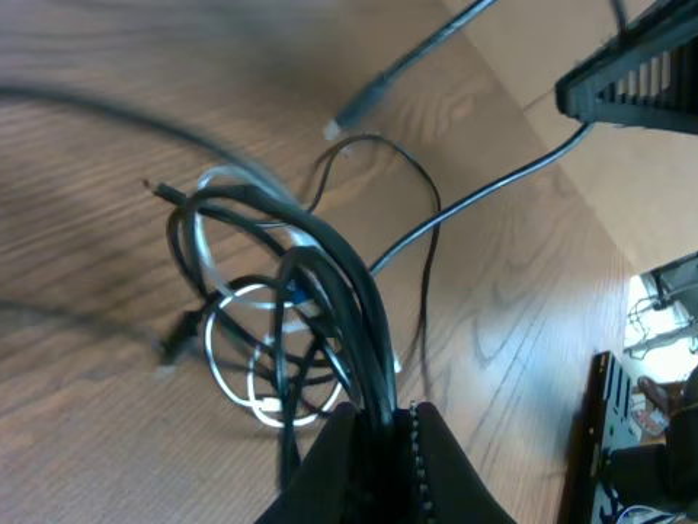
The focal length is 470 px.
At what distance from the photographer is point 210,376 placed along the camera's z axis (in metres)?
0.307

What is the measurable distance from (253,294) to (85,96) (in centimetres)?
17.7

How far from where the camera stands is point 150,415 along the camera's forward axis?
27.6 centimetres

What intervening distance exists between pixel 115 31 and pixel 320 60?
222mm

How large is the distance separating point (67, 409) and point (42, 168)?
0.146 metres

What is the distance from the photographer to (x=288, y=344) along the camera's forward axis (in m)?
0.352

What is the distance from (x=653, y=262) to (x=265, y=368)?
87.4 cm

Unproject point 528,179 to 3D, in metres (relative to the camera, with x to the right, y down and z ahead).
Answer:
(0.300, -0.137, 0.767)

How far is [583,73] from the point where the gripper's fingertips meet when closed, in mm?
198

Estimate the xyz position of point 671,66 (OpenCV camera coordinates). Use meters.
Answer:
(0.145, -0.088, 0.200)

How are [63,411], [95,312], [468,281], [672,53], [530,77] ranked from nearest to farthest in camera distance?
[672,53] → [63,411] → [95,312] → [468,281] → [530,77]

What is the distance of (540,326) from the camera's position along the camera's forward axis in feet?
1.933

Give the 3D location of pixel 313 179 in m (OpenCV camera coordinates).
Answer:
(-0.032, -0.076, 0.444)

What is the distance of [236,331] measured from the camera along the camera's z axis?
0.331m

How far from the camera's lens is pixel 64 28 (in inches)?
13.80

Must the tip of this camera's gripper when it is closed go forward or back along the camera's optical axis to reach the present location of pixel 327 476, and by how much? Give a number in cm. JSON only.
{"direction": "back", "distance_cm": 2.8}

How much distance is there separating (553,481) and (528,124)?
0.654m

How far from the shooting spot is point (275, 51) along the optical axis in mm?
490

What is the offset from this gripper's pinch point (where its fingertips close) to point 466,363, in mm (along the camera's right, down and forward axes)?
(111, 68, 373)

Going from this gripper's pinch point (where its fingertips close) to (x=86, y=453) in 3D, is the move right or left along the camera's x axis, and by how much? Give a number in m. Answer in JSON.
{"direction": "left", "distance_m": 0.141}

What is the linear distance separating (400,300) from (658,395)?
2.136 meters

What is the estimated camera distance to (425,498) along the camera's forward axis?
6.5 cm

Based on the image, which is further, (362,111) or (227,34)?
(362,111)

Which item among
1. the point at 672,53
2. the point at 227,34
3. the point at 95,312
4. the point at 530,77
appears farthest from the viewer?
the point at 530,77

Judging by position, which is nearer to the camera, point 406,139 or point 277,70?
point 277,70

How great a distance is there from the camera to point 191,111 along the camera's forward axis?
390 millimetres

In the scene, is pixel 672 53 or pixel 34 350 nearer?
pixel 672 53
